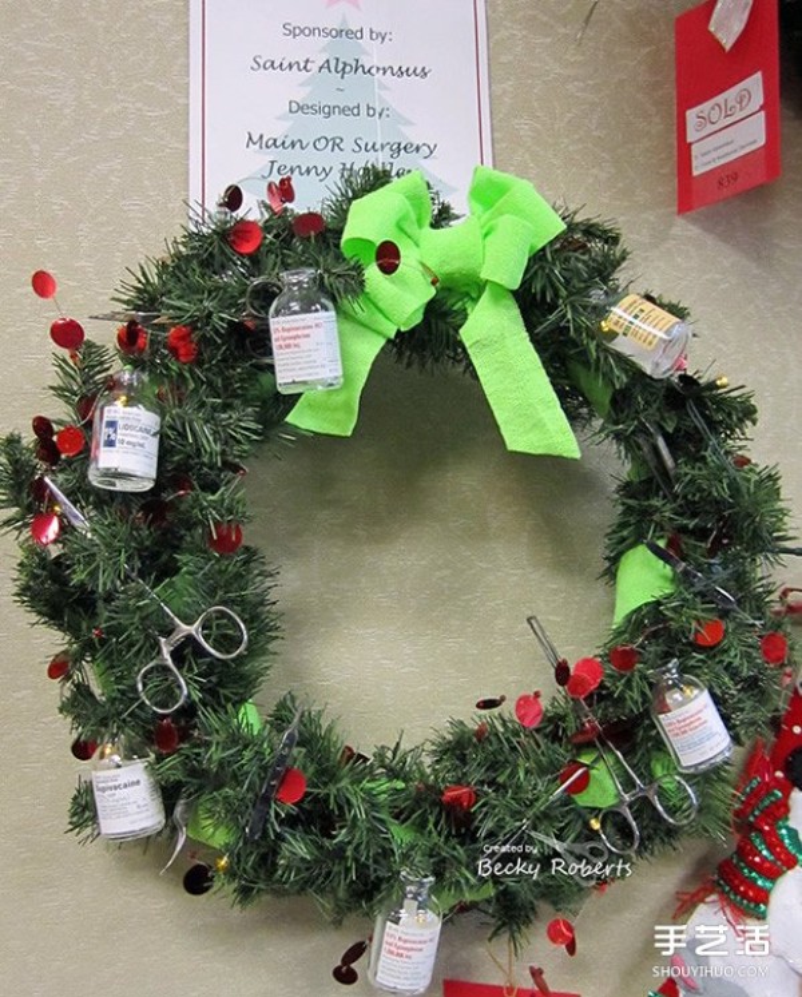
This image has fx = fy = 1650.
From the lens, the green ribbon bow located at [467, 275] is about 1.09 meters away.
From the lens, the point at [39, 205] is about 1.16 meters away.
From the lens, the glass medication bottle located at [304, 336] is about 1.02 meters away.
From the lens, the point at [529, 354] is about 1.08 meters away.
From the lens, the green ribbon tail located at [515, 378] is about 1.08 meters away.
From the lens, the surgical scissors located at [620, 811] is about 1.06 meters away.
